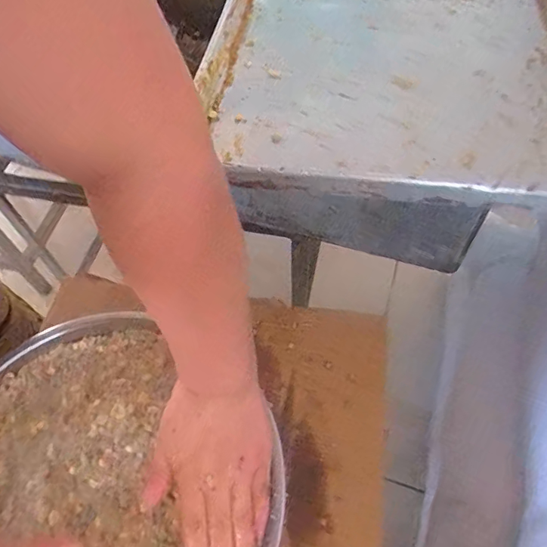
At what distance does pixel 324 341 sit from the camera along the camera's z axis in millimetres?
557

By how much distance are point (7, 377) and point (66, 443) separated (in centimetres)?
9.7

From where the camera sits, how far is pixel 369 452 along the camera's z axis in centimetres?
49.4

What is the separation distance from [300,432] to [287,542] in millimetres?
99

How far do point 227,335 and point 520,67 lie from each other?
45.9 centimetres

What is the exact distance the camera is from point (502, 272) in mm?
769

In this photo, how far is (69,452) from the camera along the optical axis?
0.458 metres

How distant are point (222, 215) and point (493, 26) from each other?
0.497 m

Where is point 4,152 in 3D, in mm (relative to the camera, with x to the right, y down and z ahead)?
(-453, -204, 770)

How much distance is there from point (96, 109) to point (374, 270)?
0.985 meters

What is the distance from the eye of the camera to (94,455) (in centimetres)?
45.6

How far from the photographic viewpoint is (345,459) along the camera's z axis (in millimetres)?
493

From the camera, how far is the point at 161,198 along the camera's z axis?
0.262 m

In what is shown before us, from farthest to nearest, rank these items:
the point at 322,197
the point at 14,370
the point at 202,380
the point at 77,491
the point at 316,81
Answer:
the point at 322,197
the point at 316,81
the point at 14,370
the point at 77,491
the point at 202,380

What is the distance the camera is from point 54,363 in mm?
506

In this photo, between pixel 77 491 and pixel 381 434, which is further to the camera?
pixel 381 434

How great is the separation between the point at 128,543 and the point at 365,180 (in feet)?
1.215

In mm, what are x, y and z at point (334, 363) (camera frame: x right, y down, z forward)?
(68, 100, 542)

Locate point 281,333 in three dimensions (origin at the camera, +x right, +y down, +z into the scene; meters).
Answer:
(0.009, 0.071, 0.569)

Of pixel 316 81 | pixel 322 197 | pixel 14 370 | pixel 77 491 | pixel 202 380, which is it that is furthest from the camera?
pixel 322 197

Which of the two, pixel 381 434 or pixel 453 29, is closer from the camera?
pixel 381 434

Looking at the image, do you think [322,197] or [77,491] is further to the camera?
[322,197]

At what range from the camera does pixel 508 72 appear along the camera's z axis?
0.530 m
